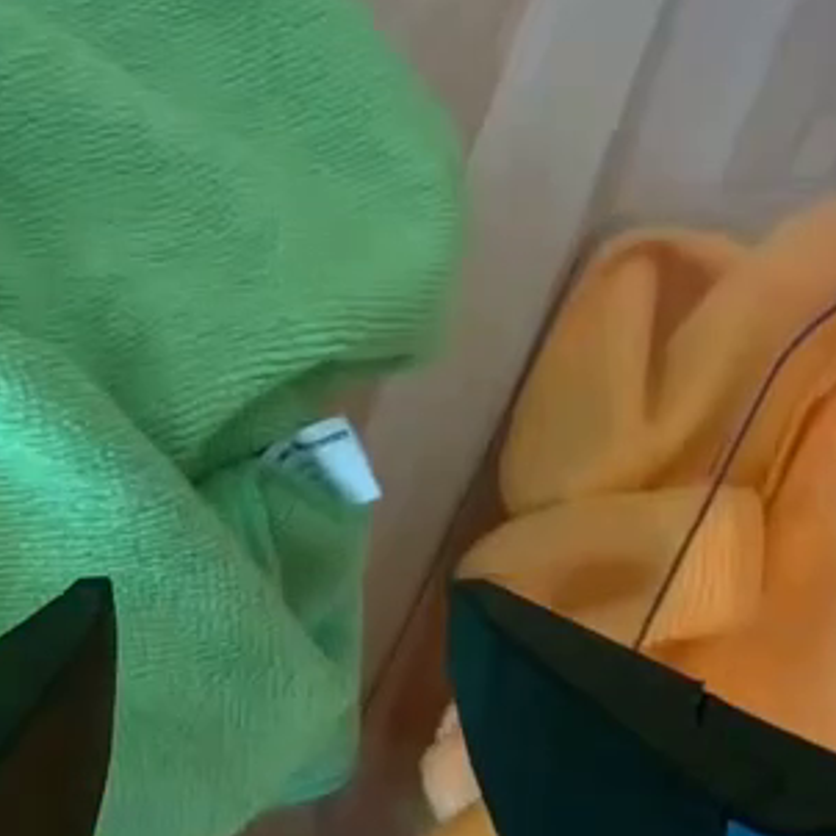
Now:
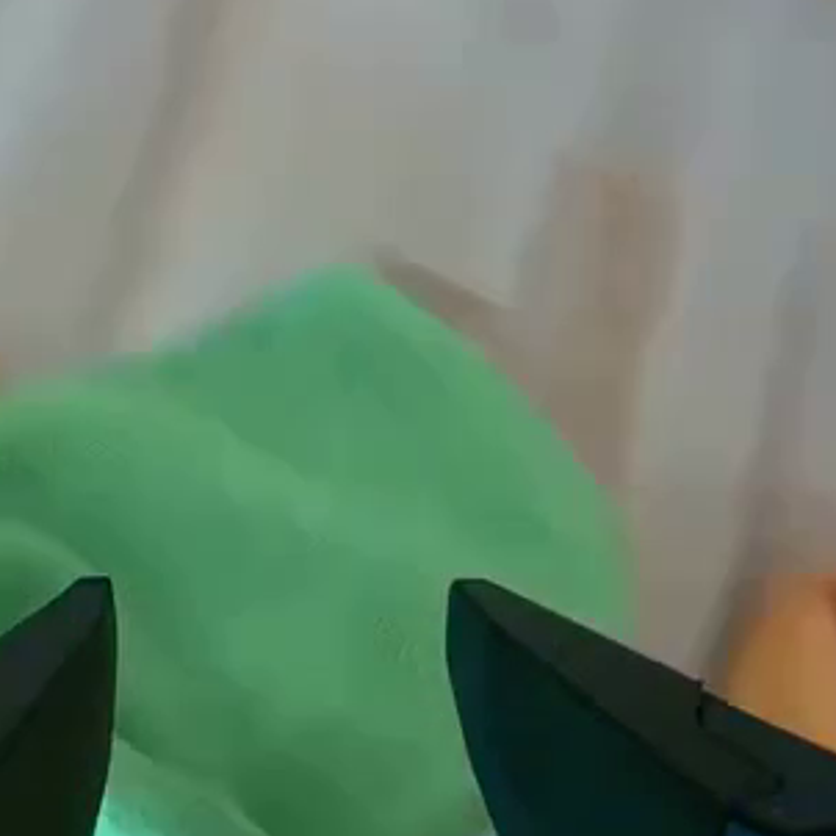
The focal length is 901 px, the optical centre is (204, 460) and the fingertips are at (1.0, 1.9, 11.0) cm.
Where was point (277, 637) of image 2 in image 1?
[134, 253]
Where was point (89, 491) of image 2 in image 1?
out of view
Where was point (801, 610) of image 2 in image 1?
[624, 264]
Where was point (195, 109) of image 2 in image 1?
out of view
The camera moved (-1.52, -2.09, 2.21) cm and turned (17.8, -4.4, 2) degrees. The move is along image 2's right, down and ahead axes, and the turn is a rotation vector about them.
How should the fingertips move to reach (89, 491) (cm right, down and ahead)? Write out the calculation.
Same point in image 1: out of view, so can't triangulate
Depth ≈ 17.6 cm
Right of the camera = (x - centre x) · depth / focal length = (89 - 204) · 17.6 / 901 = -2.2 cm
Down from the camera = (y - centre y) · depth / focal length = (491 - 460) · 17.6 / 901 = 0.6 cm
Offset = (right, down, depth) - fingertips = (-2.2, 0.6, 17.6) - (1.0, 1.9, 11.0) = (-3.2, -1.3, 6.6) cm
Is that point where the fingertips would close? no
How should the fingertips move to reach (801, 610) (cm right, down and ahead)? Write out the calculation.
Same point in image 1: (624, 264)
Lens distortion: small
With the camera's turn undone = (624, 264) rotated by (-17.8, 4.4, -2) degrees = (699, 529)
Parallax in x = 699 - 801 = -102 px
Pixels from centre = 699 - 204 = 495 px
Depth = (focal length · move right - pixels from centre · move ahead) / parallax = (901 · (-1.52) - 495 · 2.21) / (-102) = (-1369.52 - 1093.95) / (-102) = -2463.47 / (-102) = 24.2 cm
Right of the camera ≈ 16.3 cm
Down from the camera ≈ 4.1 cm
Offset = (right, down, depth) - fingertips = (16.3, 4.1, 24.2) - (1.0, 1.9, 11.0) = (15.3, 2.2, 13.2) cm
Is that point where the fingertips would close? no
